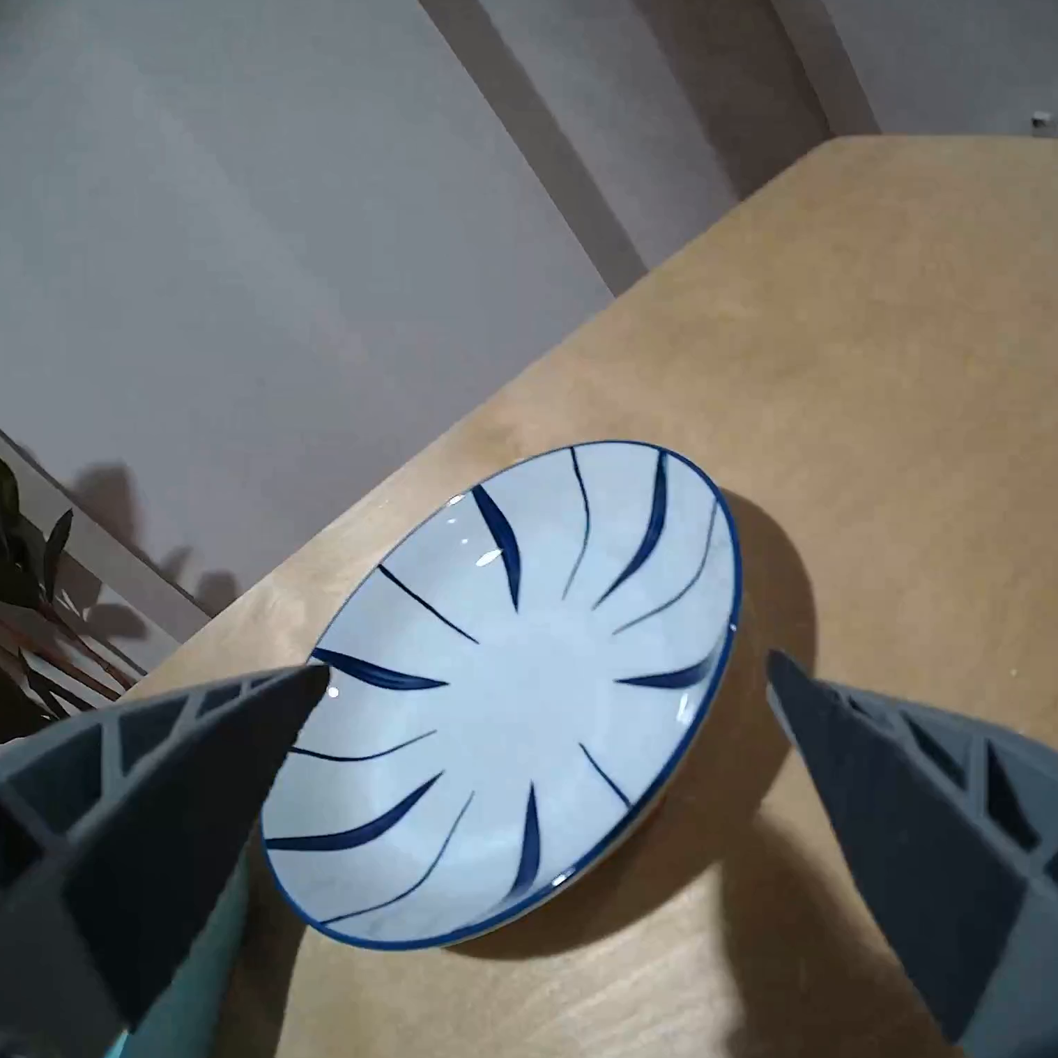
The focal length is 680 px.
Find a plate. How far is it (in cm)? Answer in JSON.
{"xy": [508, 703], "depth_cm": 25.7}
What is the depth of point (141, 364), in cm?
147.0
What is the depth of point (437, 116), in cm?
128.9
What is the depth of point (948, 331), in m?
0.266
